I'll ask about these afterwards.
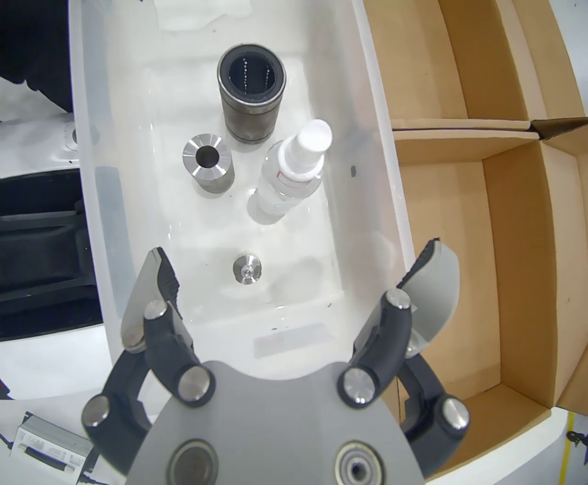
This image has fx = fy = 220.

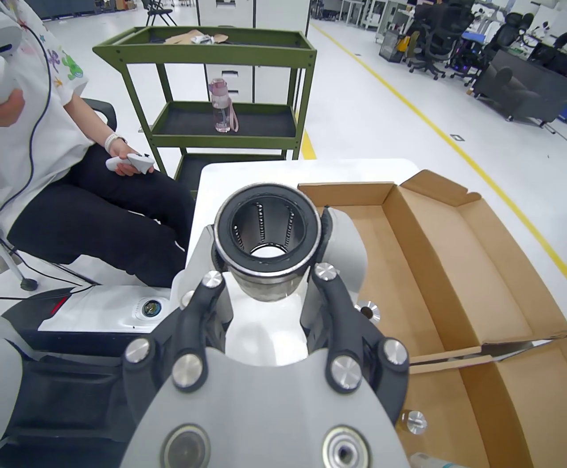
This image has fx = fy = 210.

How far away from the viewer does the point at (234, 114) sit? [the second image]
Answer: 38.2 in
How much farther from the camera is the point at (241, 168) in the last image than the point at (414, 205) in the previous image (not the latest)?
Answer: 12.1 in
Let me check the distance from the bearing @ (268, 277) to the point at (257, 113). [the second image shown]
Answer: 46.1 in
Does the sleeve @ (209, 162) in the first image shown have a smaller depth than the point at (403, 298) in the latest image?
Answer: yes
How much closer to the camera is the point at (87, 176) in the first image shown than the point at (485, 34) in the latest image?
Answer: 102.3 in
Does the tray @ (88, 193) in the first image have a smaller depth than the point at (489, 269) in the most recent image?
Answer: yes
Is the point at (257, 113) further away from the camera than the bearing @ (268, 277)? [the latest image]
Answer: yes
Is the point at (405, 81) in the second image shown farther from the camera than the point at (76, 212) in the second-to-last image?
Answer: yes
